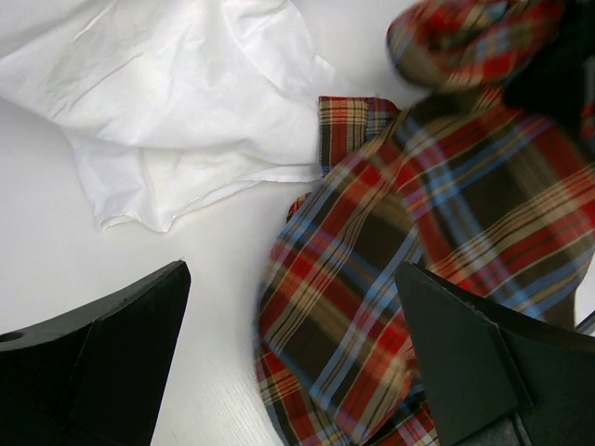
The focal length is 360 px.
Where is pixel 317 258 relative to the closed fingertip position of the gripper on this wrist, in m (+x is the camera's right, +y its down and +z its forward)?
(0.020, 0.012, 0.200)

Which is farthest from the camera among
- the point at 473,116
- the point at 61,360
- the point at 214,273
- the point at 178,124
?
the point at 214,273

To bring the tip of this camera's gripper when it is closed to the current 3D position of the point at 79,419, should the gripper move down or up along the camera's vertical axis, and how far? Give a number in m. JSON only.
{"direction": "down", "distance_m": 0.021}

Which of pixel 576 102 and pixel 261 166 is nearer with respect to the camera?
pixel 576 102

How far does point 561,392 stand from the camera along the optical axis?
0.195 feet

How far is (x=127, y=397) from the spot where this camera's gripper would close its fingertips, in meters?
0.074

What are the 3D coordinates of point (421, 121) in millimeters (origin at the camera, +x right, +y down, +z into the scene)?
(115, -99, 339)

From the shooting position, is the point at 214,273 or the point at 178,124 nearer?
the point at 178,124

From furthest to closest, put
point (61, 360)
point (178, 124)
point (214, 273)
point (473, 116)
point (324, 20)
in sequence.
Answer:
1. point (324, 20)
2. point (214, 273)
3. point (178, 124)
4. point (473, 116)
5. point (61, 360)

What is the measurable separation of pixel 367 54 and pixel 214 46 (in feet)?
0.643

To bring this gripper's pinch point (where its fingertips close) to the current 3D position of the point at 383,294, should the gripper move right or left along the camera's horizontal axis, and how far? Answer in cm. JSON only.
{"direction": "right", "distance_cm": 7.4}

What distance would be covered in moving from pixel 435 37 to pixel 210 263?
0.969 feet

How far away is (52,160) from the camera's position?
16.25 inches

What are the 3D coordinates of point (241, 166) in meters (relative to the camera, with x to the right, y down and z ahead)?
(-0.063, -0.066, 0.399)

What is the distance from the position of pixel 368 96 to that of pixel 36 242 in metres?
0.405

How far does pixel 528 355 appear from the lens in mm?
67

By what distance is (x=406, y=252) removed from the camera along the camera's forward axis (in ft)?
1.040

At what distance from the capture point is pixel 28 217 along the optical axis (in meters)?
0.395

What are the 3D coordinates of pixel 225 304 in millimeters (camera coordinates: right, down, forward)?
(-75, 80, 370)

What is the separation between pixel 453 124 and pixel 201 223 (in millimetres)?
268

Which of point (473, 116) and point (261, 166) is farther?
point (261, 166)

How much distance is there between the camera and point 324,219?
1.172 feet

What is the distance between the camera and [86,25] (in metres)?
0.288

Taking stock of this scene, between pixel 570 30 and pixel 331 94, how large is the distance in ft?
0.743

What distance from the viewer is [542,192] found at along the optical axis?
0.901 feet

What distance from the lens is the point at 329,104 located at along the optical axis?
366mm

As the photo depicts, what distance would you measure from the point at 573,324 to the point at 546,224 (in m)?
0.082
